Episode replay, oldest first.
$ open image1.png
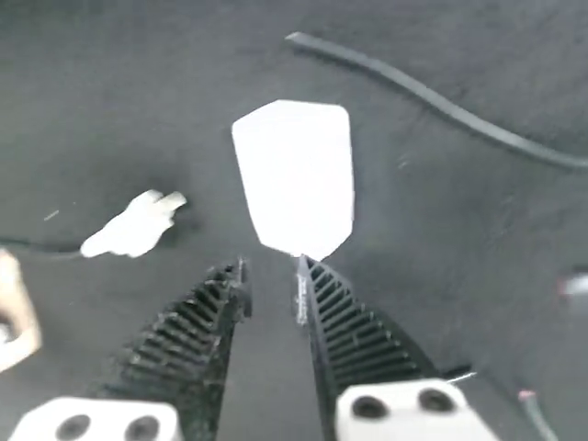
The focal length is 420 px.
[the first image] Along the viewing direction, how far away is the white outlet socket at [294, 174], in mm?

around 155 millimeters

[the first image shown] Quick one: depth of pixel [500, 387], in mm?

around 196 millimeters

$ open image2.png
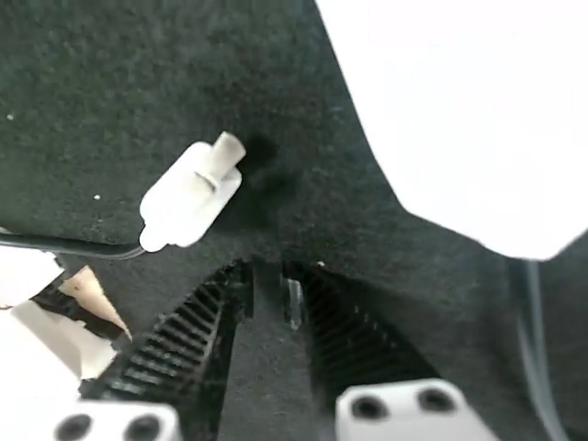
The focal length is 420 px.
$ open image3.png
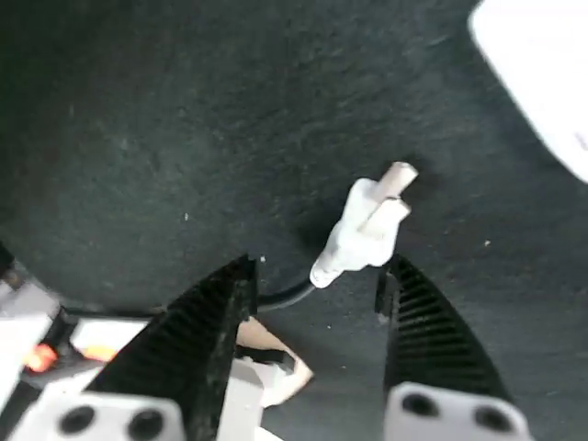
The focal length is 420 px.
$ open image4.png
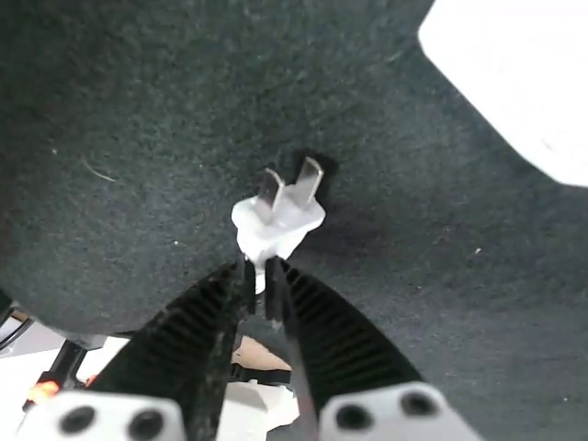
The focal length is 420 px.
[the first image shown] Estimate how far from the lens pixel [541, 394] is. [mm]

around 194 millimeters

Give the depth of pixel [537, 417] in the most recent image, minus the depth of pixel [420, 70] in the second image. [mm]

131 millimeters

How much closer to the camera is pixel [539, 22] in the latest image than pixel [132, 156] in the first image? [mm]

88 millimeters

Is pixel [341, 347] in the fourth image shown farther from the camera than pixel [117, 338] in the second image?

no

